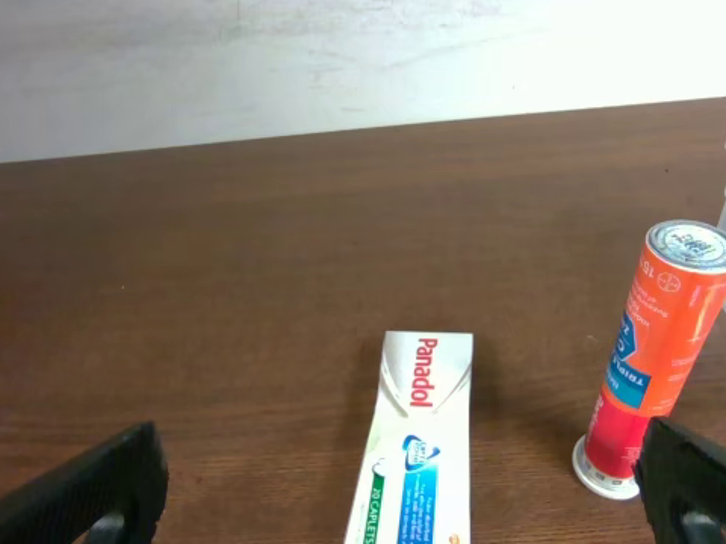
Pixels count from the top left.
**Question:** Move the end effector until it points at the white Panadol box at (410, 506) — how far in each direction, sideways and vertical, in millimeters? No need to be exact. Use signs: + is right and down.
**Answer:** +2, +105

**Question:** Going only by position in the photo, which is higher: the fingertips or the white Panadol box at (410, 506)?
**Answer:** the fingertips

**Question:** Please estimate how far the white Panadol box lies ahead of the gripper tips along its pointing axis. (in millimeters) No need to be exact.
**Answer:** 70

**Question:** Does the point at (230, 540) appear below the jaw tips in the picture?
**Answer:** yes

